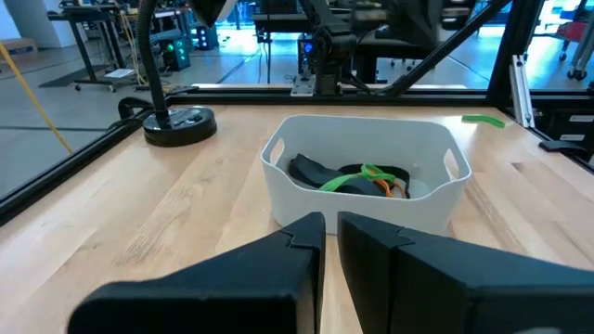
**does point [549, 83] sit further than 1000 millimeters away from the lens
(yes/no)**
Yes.

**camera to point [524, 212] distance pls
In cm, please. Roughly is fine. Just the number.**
34

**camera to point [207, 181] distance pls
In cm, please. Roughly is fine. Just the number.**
41

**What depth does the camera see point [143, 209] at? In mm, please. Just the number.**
364

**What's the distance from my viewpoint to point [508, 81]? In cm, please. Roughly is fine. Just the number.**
60

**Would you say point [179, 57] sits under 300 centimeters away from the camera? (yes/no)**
No.

